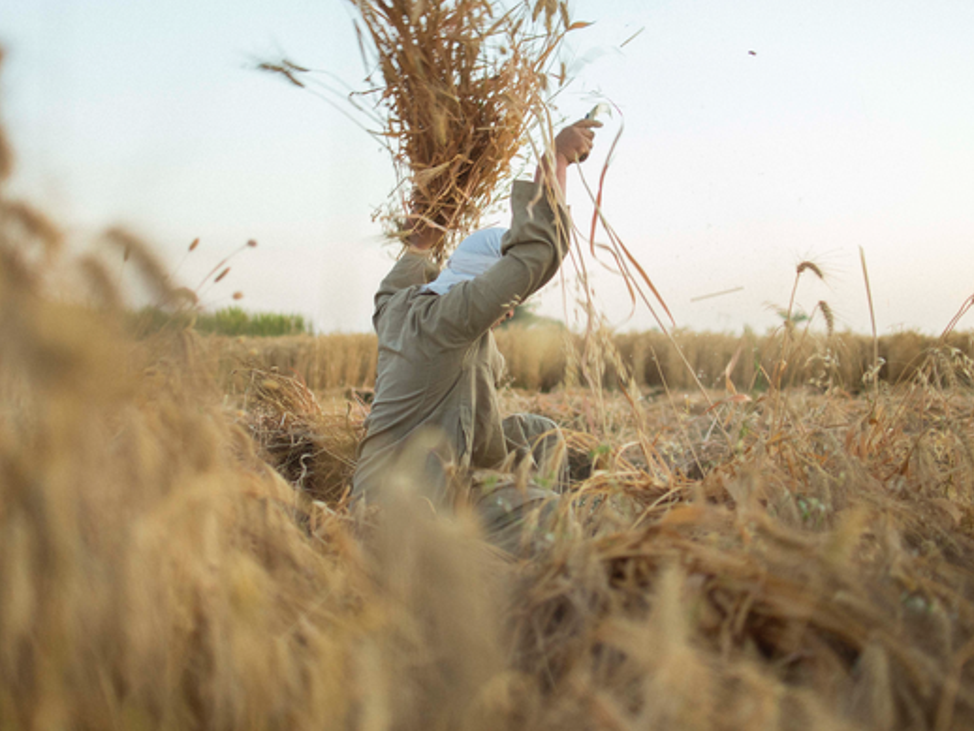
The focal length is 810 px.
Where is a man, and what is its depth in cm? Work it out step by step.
Position in the image: (461, 350)
Edge pixels: (386, 504), (581, 121)
Span in the image = √((581 − 386)² + (504 − 121)²) = 430 px
True span ≈ 118.0 cm
Depth = focal length × true span ÷ span in the image = 810 × 118.0 ÷ 430 = 222.3 cm
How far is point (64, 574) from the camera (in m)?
0.866
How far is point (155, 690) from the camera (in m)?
0.920
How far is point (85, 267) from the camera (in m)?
0.992
